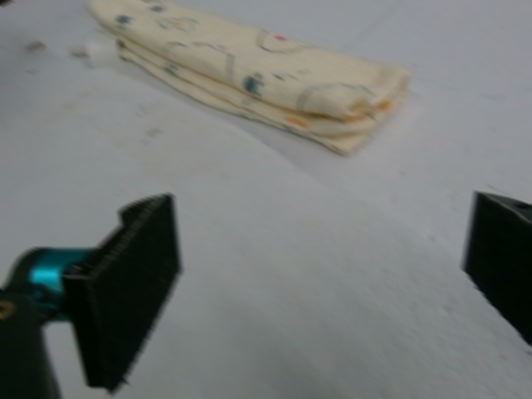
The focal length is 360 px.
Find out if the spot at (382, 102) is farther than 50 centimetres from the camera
nope
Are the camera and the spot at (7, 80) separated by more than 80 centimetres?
nope
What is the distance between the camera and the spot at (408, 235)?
16.5 centimetres
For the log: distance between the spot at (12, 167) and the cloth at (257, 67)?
18.6 centimetres
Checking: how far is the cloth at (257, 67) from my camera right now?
23.0 centimetres
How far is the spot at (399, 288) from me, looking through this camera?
15.1 centimetres
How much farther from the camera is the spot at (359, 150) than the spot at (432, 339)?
6.8 centimetres
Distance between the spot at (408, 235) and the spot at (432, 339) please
4.8 centimetres
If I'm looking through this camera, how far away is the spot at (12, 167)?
26.2 centimetres
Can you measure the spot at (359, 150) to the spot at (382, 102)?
3.2 centimetres
